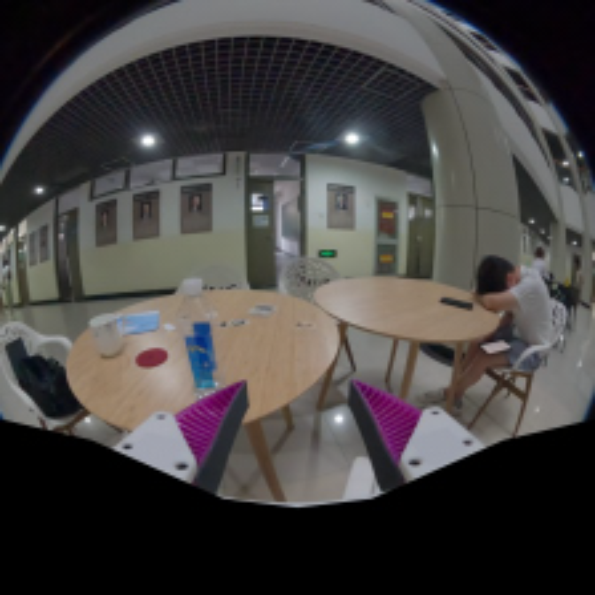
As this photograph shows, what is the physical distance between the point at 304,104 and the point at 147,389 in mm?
2638

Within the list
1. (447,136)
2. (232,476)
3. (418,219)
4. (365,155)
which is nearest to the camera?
(232,476)

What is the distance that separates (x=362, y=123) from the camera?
217.6 centimetres

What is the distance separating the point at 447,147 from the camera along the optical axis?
1.279 metres

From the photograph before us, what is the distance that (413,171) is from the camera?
3906 millimetres

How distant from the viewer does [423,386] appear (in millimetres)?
1315

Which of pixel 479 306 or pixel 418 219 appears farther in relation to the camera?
pixel 418 219

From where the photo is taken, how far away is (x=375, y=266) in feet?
14.604

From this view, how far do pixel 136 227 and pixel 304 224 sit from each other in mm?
2946

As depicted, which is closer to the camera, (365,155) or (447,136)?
(447,136)

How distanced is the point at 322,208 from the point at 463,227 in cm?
277.8

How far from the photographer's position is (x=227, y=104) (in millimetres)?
1684

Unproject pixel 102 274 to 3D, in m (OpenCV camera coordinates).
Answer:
(-3.617, -0.399, 3.102)

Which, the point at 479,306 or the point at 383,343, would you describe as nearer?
the point at 479,306

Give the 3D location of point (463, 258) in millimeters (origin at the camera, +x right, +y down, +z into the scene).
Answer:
(1278, -290, 1440)

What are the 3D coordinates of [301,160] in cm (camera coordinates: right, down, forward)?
(6.2, -232.6, 350.3)

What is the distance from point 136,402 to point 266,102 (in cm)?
261.2

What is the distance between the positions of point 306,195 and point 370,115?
75.49 inches

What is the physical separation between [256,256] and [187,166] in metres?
2.017

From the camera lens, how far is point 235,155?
323.2 centimetres

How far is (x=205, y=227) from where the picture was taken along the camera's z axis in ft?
11.411

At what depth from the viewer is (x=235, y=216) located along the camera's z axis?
3.557m

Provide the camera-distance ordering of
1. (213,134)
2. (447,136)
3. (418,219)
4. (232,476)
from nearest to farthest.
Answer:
(232,476) < (447,136) < (213,134) < (418,219)
